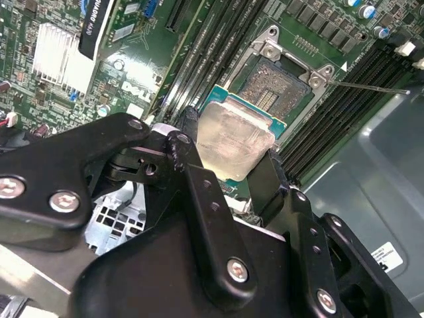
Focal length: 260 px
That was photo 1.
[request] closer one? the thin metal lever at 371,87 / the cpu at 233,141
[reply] the cpu
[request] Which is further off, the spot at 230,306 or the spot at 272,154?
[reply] the spot at 272,154
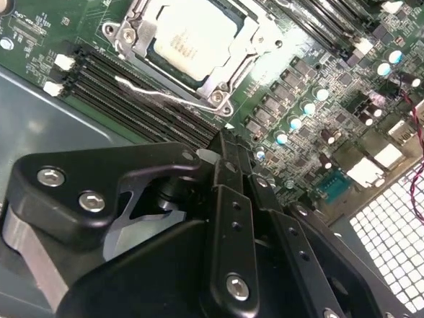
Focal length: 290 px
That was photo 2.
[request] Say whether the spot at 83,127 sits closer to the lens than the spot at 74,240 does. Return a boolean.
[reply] false
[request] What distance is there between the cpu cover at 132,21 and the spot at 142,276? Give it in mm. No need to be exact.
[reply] 162 mm
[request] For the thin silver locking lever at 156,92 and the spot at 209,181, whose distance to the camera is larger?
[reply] the thin silver locking lever at 156,92
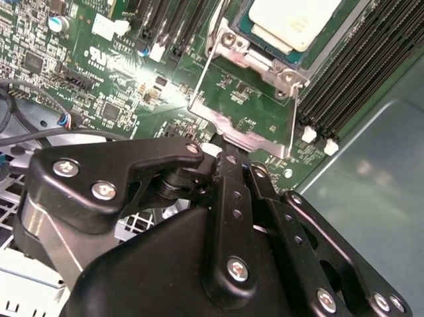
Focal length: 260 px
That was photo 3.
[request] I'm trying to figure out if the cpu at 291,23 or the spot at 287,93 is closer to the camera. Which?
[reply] the cpu at 291,23
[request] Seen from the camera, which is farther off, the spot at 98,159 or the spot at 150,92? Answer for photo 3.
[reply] the spot at 150,92
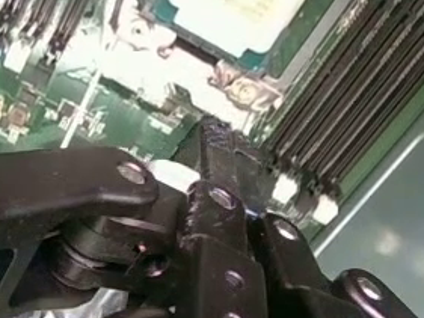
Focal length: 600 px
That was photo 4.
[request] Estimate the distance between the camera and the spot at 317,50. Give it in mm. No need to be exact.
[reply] 230 mm
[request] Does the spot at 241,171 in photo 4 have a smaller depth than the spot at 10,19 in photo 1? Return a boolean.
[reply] true
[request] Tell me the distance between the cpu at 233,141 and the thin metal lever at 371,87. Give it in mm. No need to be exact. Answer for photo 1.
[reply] 148 mm
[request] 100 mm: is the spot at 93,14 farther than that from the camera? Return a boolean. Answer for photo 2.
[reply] true
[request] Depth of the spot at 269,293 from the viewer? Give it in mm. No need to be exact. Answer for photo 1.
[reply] 69 mm
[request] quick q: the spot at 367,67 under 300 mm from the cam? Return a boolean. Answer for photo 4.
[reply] true
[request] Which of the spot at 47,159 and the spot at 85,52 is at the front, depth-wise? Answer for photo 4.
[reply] the spot at 47,159
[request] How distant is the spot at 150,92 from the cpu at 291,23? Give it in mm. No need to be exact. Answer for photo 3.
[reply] 100 mm
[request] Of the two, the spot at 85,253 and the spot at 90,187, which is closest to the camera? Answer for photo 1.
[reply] the spot at 85,253
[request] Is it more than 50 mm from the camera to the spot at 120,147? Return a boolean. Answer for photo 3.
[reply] true
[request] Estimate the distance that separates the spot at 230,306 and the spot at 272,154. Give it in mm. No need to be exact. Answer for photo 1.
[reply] 101 mm
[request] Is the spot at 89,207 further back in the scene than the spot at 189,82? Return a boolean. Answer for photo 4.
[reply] false
